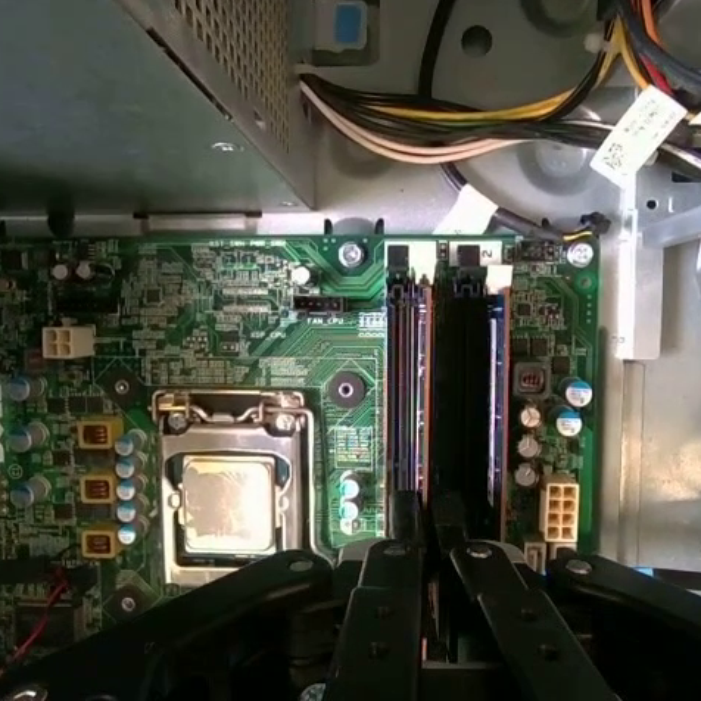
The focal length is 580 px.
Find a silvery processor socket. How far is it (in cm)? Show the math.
Position in the image: (237, 446)
Edge pixels: (160, 489), (312, 487)
Span in the image = √((312 - 160)² + (489 - 487)²) = 152 px
Real span ≈ 5.0 cm
Depth = focal length × real span / span in the image = 580 × 5.0 / 152 = 19.1 cm
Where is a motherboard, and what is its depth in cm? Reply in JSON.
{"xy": [149, 414], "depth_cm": 19.2}
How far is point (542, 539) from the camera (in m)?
0.180
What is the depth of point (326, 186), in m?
0.194
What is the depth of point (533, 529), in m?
0.181
